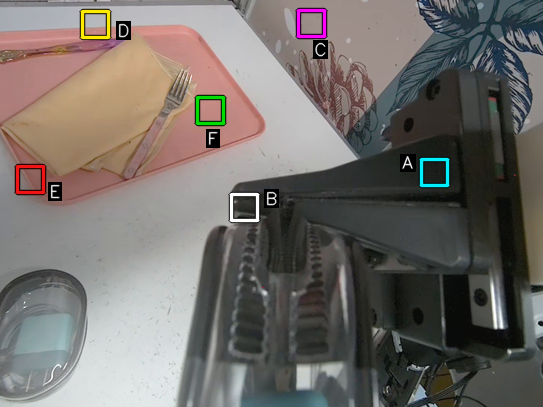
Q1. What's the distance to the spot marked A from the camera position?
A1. The spot marked A sits 11.1 cm from the camera.

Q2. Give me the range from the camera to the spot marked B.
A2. From the viewpoint of this photo, the spot marked B is 11.4 cm away.

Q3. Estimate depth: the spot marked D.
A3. The spot marked D has a depth from the camera of 54.0 cm.

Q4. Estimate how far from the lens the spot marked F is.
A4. Relative to the camera, the spot marked F sits at a depth of 56.0 cm.

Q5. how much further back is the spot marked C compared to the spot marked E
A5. Along the optical axis, the spot marked C is offset behind the spot marked E by 38.0 cm.

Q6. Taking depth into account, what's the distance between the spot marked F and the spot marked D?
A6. From the spot marked F to the spot marked D it is 23.3 cm.

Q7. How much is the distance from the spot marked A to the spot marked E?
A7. The estimated distance from the spot marked E to the spot marked A is 42.5 cm.

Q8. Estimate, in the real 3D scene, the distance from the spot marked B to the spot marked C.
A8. The segment joining the spot marked B and the spot marked C has a length of 75.1 cm.

